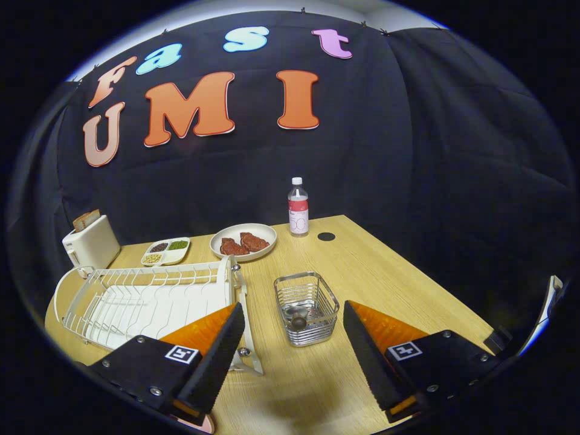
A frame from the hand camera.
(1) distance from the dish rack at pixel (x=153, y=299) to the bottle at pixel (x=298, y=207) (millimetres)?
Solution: 438 mm
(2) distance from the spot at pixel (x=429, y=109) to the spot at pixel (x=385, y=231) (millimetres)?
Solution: 657 mm
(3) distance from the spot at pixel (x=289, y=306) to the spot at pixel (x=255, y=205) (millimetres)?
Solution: 468 mm
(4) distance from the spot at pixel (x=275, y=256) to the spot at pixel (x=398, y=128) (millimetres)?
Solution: 729 mm
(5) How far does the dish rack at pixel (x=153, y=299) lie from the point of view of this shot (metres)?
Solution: 0.297 m
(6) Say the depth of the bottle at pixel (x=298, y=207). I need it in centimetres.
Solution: 53.0 cm
